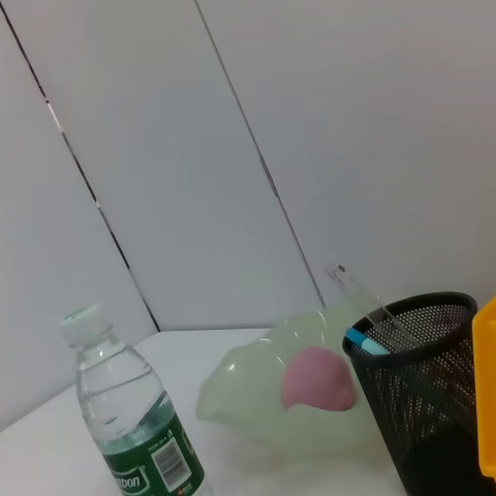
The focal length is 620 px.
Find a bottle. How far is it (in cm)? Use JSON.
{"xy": [135, 425], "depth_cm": 43.0}
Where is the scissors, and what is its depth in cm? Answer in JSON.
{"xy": [363, 339], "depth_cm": 36.9}
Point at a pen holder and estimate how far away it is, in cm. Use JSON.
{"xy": [417, 398], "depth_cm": 36.0}
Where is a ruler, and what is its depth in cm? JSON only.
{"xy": [357, 289], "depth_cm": 41.0}
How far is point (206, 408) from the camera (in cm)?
51.7
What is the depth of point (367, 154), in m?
0.602
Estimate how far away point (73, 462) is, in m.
0.671
